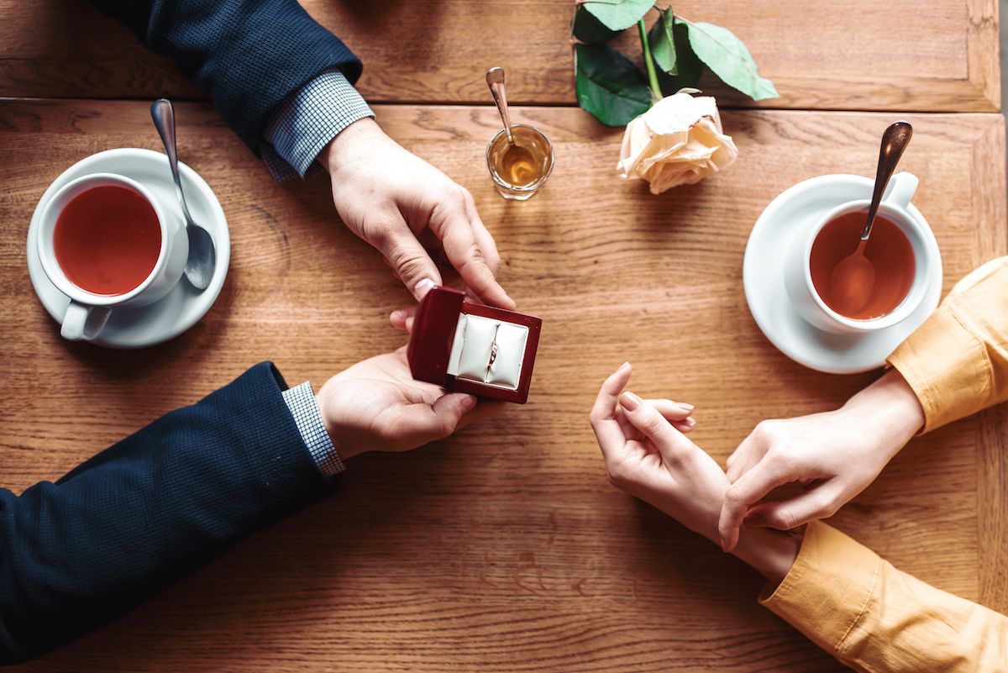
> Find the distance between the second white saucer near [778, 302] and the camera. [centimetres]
69.9 centimetres
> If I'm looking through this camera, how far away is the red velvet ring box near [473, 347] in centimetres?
56.1 centimetres
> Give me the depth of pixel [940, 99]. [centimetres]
72.7 centimetres
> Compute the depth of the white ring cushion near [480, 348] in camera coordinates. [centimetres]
56.2 centimetres
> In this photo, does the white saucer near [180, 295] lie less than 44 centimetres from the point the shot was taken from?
nope
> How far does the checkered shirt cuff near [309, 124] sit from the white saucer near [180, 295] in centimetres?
16.7 centimetres
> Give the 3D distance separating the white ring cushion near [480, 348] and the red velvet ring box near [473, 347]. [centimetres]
0.5 centimetres
